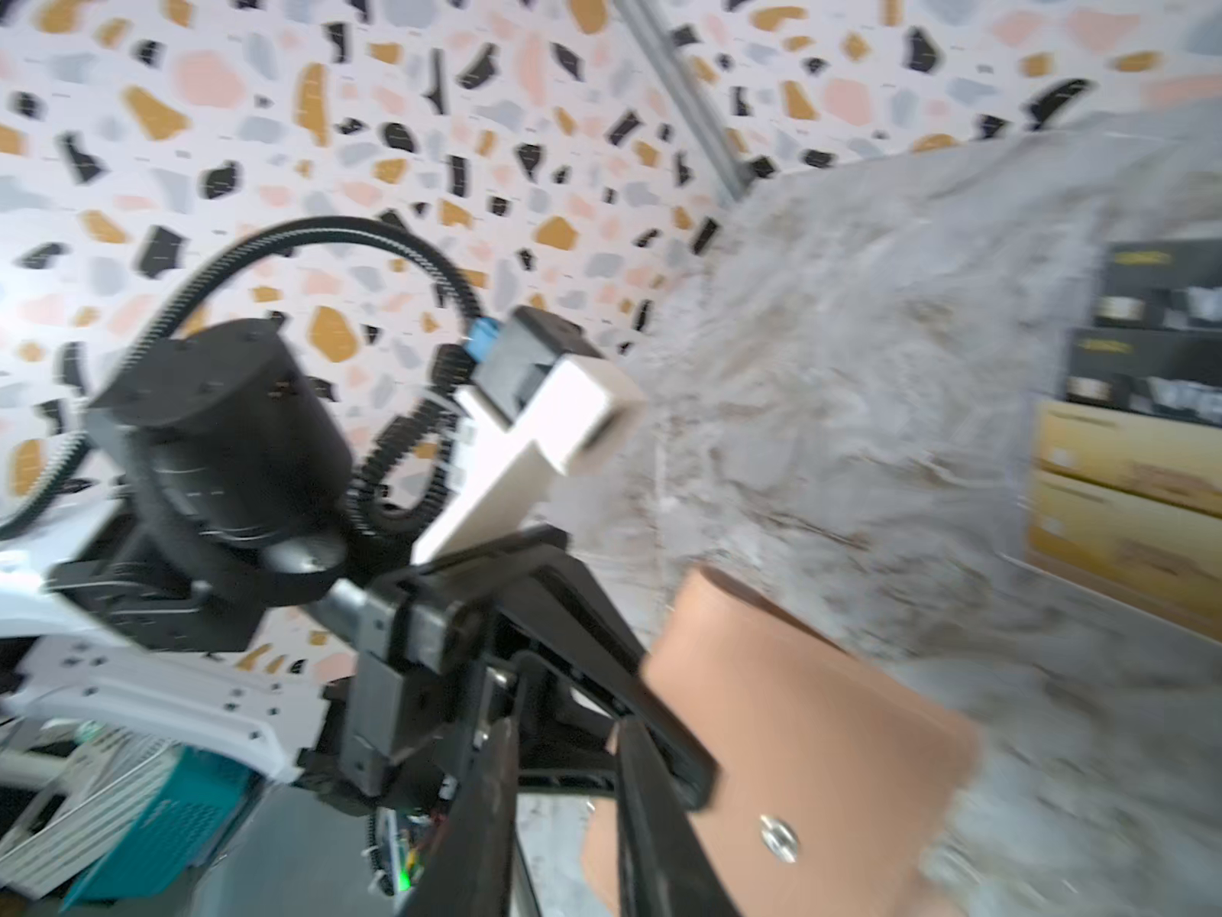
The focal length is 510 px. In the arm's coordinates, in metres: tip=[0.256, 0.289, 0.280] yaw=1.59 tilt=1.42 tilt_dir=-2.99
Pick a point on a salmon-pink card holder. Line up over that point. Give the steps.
Salmon-pink card holder: pixel (820, 739)
Where the gripper would land: (766, 864)
Offset right in the picture: about 0.028 m
Offset up in the picture: about 0.014 m
Picture right, in the arm's axes = (cos(yaw), sin(yaw)) = (cos(1.59), sin(1.59)) = (-0.019, 1.000)
Picture up, in the arm's axes = (-sin(yaw), cos(yaw)) = (-1.000, -0.019)
Move = offset right * picture right + offset up * picture up = 0.028 * (-0.019, 1.000) + 0.014 * (-1.000, -0.019) = (-0.015, 0.028) m
Goal = tip + move = (0.256, 0.289) + (-0.015, 0.028) = (0.241, 0.317) m
Distance to move = sqrt((-0.015)^2 + 0.028^2) = 0.032 m
Lined up before the move (within 0.02 m)? 0.032 >= 0.02, so no
